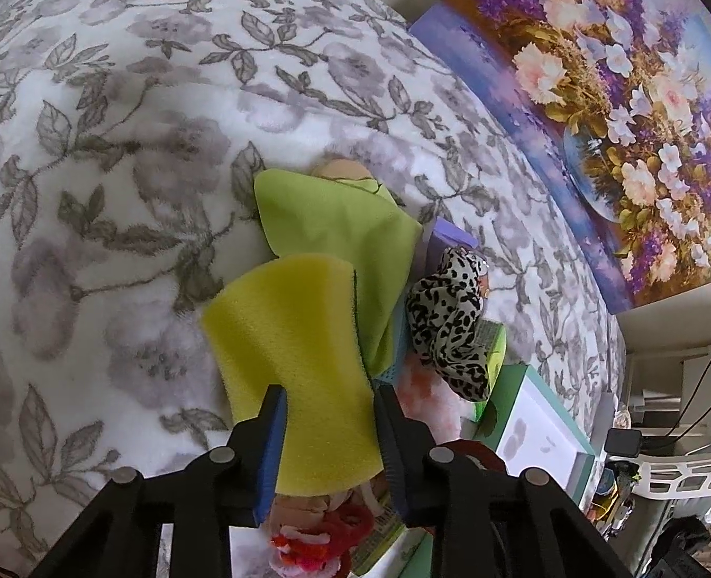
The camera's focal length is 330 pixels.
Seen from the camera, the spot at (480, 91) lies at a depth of 35.1 cm.
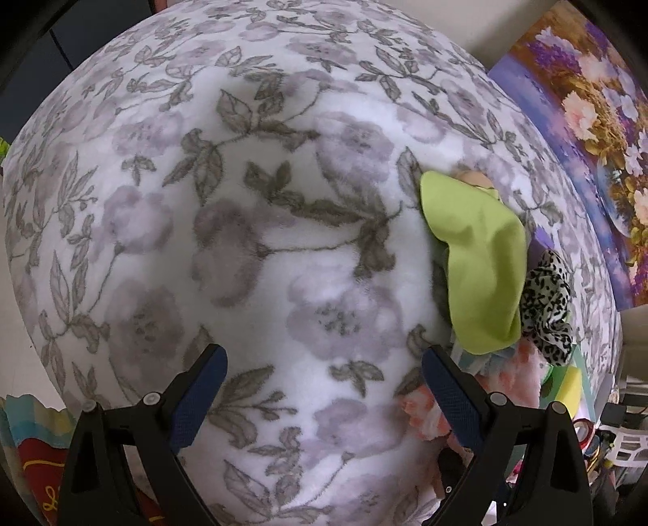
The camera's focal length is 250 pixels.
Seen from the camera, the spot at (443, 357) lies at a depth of 9.5 cm.
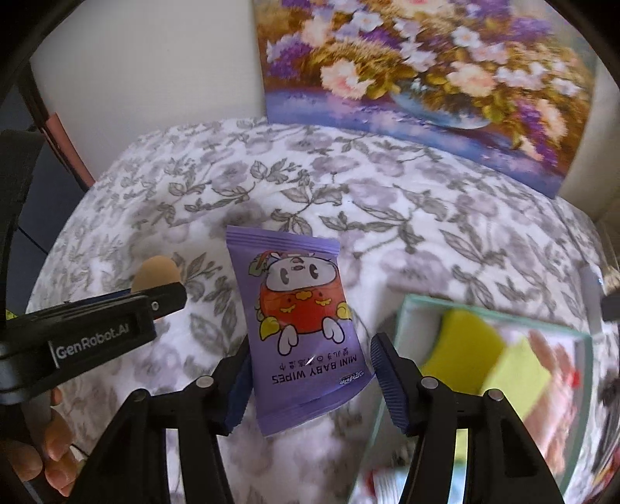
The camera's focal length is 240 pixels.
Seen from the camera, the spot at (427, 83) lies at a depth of 24.5 cm.
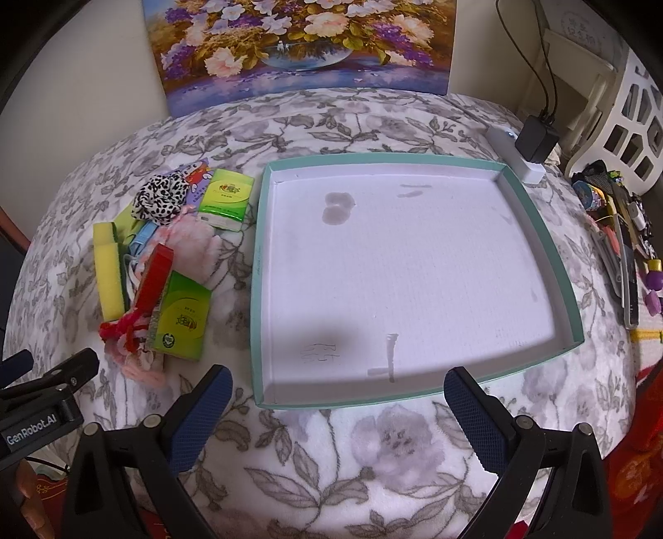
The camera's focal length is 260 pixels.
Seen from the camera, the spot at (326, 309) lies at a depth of 20.3 cm.
